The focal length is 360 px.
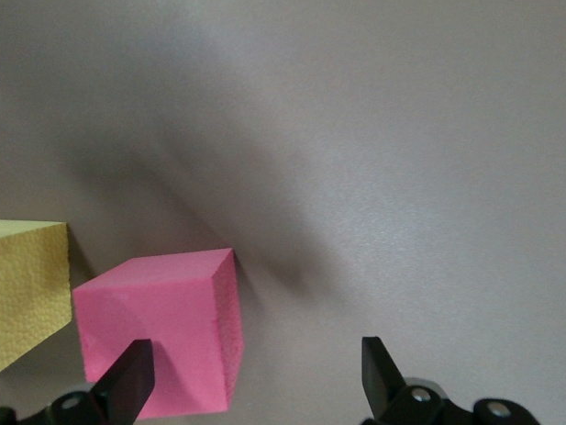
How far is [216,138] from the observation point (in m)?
0.20

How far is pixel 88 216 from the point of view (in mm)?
199

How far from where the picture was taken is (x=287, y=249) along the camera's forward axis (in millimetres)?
202

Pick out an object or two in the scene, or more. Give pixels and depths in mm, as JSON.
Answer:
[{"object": "pink-red cube", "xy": [165, 341], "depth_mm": 147}]

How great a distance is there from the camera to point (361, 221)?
0.660ft

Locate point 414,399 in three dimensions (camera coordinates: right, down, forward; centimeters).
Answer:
(3.8, 5.4, 10.2)

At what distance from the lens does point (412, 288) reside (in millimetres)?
205

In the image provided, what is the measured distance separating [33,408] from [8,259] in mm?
113

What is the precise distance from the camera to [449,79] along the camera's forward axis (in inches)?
7.61

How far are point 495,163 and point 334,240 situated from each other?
100 millimetres

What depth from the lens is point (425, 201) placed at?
0.657 ft

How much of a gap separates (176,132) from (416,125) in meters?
0.13

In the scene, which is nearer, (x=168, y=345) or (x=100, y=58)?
(x=168, y=345)

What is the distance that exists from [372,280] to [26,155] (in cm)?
20.7

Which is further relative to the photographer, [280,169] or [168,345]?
[280,169]

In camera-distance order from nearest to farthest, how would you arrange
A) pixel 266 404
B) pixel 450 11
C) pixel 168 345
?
pixel 168 345 → pixel 450 11 → pixel 266 404

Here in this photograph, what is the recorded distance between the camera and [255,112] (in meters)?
0.19

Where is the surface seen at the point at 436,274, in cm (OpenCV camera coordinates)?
(8.8, 3.6, 20.4)
